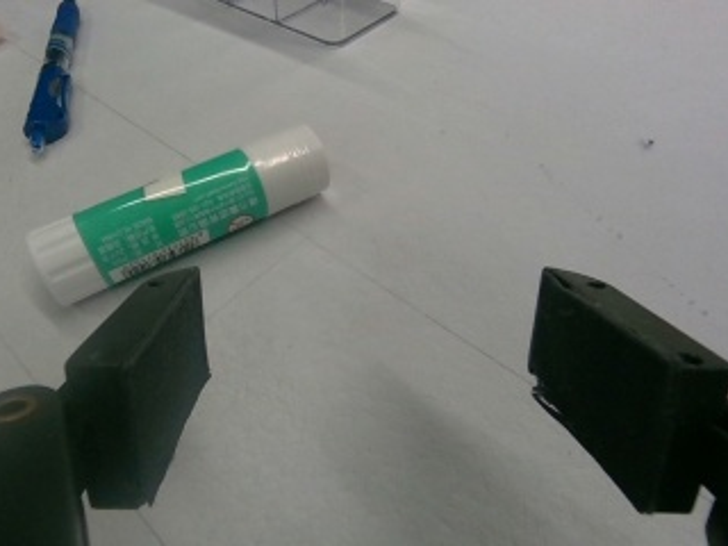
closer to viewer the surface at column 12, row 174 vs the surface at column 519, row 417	the surface at column 519, row 417
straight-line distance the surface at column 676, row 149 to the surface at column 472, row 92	8.7 centimeters
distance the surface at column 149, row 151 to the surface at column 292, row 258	8.8 centimeters
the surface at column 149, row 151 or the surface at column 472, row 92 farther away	the surface at column 472, row 92
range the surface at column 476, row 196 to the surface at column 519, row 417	8.5 centimeters
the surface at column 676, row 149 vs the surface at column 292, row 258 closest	the surface at column 292, row 258
